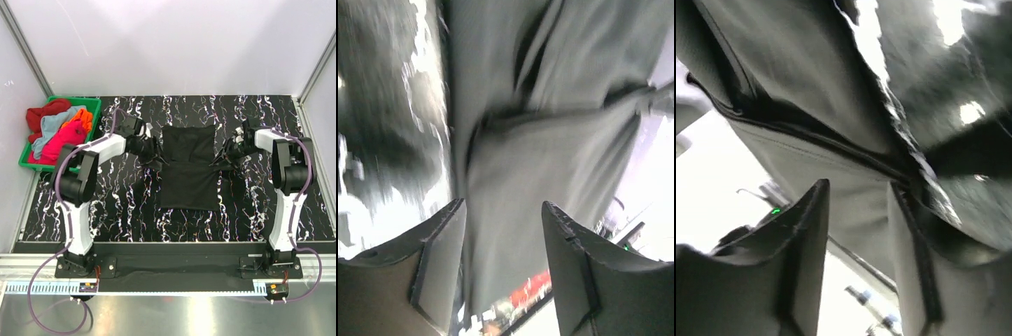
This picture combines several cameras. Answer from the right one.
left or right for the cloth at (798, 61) Relative to the end effector, the cloth at (798, 61) falls on the left.
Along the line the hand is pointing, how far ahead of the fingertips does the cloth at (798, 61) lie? In the gripper's forward direction, the gap from the tips to the cloth at (798, 61) measures 2.5 cm.
